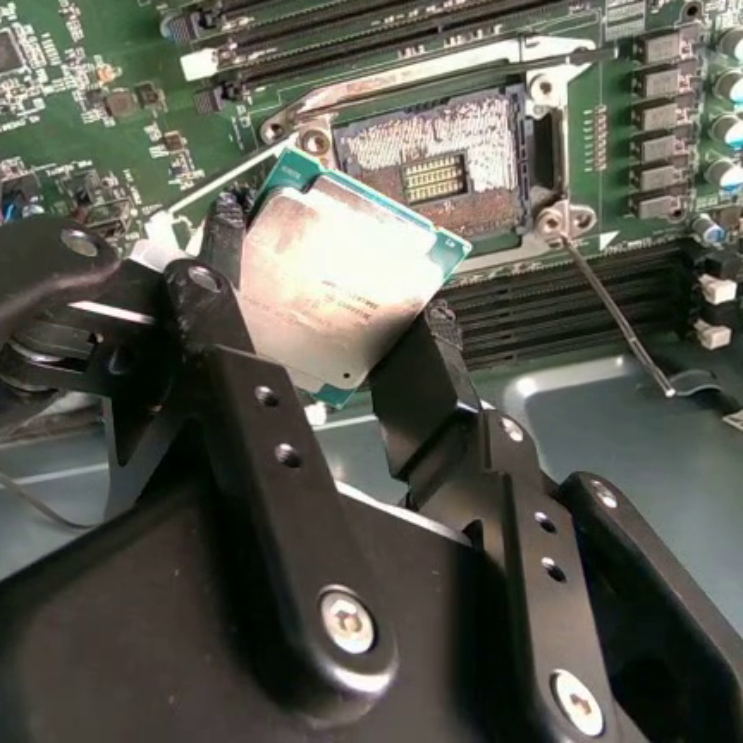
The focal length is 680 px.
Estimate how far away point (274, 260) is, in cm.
14.3
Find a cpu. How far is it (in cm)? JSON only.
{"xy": [351, 269], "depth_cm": 14.4}
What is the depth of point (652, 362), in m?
0.259
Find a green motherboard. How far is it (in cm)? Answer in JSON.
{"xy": [73, 23], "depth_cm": 19.8}
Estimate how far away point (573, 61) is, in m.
0.201
